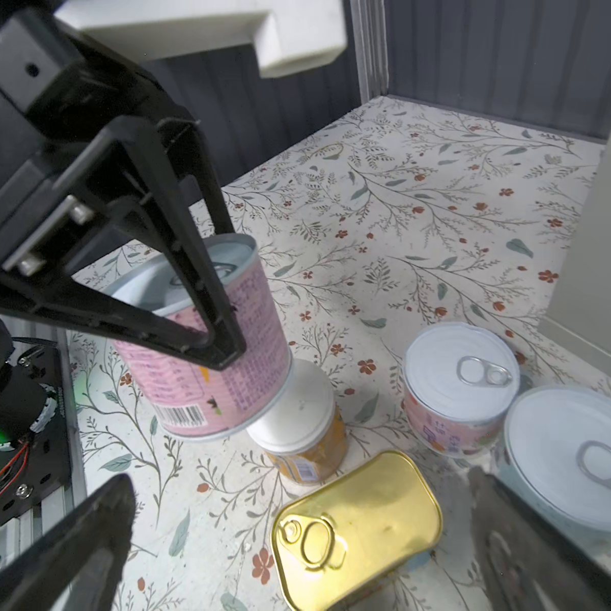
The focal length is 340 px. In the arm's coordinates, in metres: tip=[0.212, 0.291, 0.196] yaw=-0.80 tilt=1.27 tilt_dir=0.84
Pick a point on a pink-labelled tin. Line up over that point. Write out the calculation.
Pink-labelled tin: at (214, 393)
Going straight down, the gripper lands at: (356, 581)
Gap right in the image ≈ -0.040 m
Gap up in the image ≈ 0.045 m
Image right, in the arm's axes = (cos(yaw), sin(yaw)) = (cos(-0.80), sin(-0.80)) = (0.697, -0.717)
Image up, in the arm's axes = (-sin(yaw), cos(yaw)) = (0.717, 0.697)
Move = gap right * image right + gap up * image up = -0.040 * (0.697, -0.717) + 0.045 * (0.717, 0.697) = (0.004, 0.060) m
Target = tip + move = (0.212, 0.291) + (0.004, 0.060) = (0.216, 0.351) m
Length of the move = sqrt(0.004^2 + 0.060^2) = 0.060 m
Lined up already (within 0.02 m)? 0.060 >= 0.02, so no
